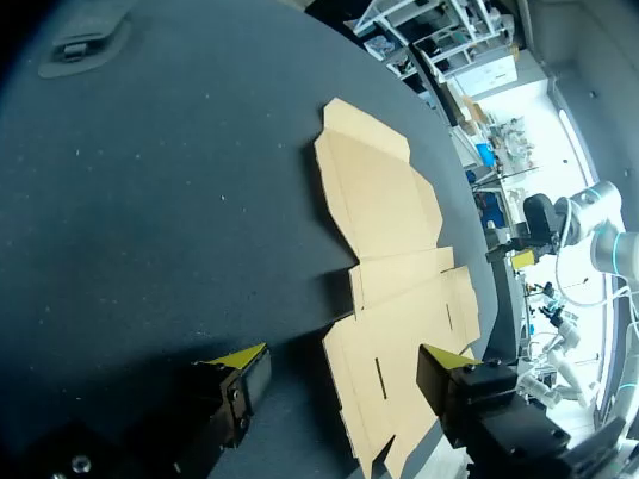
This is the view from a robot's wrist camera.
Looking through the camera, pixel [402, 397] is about 8.2 in away.
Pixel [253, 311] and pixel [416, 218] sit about 10.2 in from each other.
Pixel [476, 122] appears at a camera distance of 48.2 in.
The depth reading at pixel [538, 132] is 116.1 in.
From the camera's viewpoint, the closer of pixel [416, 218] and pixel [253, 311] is pixel [253, 311].
